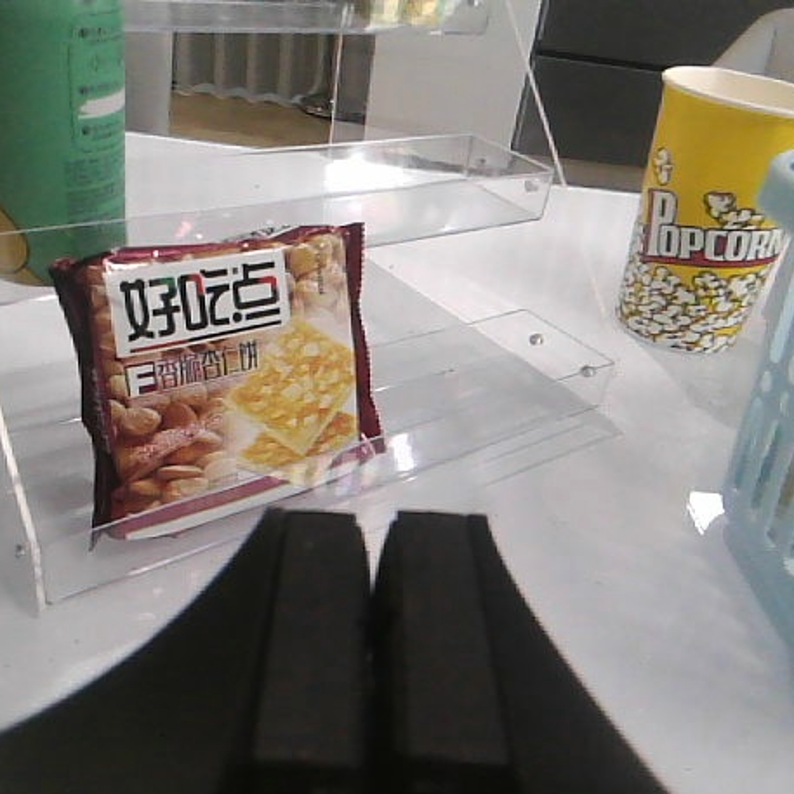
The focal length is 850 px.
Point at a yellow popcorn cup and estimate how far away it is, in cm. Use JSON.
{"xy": [727, 207], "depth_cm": 55.0}
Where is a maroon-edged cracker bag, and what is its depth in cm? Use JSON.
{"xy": [228, 388], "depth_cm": 36.9}
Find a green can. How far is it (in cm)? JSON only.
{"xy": [39, 127], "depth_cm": 33.1}
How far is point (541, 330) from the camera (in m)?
0.620
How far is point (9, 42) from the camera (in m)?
0.314
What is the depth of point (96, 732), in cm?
6.6
